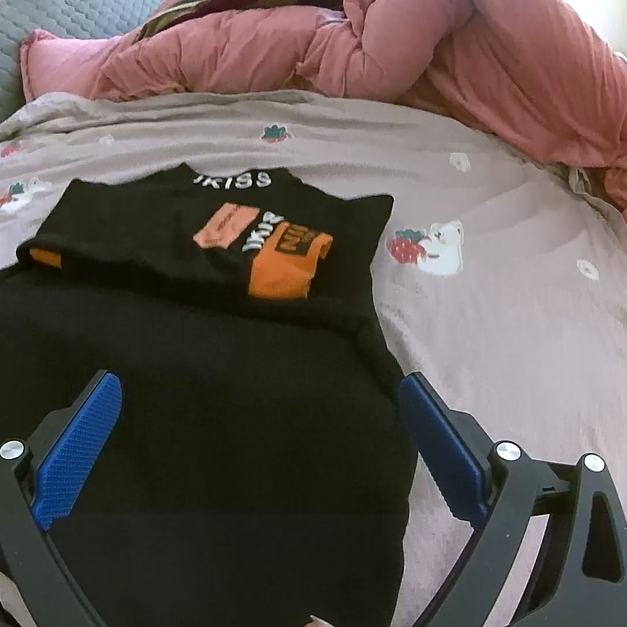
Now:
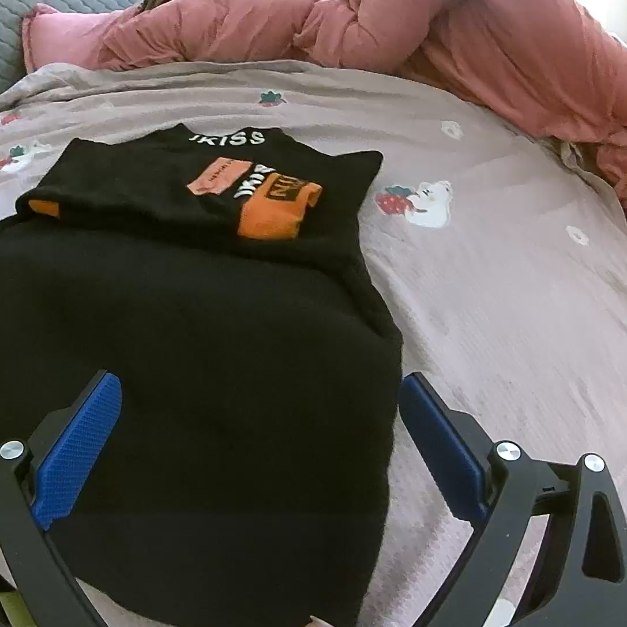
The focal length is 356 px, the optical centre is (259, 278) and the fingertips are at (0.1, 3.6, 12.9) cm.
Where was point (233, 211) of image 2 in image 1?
[242, 268]
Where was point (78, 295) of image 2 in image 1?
[86, 361]
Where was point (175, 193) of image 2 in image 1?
[181, 246]
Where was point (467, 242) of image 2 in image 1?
[479, 289]
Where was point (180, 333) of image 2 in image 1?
[193, 407]
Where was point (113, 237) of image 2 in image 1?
[118, 295]
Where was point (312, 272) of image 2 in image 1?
[325, 334]
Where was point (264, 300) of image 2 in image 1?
[278, 372]
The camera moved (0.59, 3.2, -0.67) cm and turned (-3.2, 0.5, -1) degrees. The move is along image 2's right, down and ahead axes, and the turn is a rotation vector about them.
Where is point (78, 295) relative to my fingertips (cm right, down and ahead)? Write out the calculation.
Same point in image 1: (86, 361)
Lens distortion: too large to triangulate
Depth ≈ 23.0 cm
Right of the camera ≈ -12.9 cm
Down from the camera ≈ 1.2 cm
From the fingertips = (right, down, depth) − fingertips = (-12.9, 1.2, 23.0) − (0.1, 3.6, 12.9) = (-13.0, -2.4, 10.1) cm
Between the fingers? no
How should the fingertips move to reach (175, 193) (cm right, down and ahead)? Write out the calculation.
Same point in image 1: (181, 246)
Lens distortion: too large to triangulate
Depth ≈ 32.6 cm
Right of the camera ≈ -8.0 cm
Down from the camera ≈ -8.1 cm
From the fingertips = (right, down, depth) − fingertips = (-8.0, -8.1, 32.6) − (0.1, 3.6, 12.9) = (-8.1, -11.7, 19.7) cm
Between the fingers? no
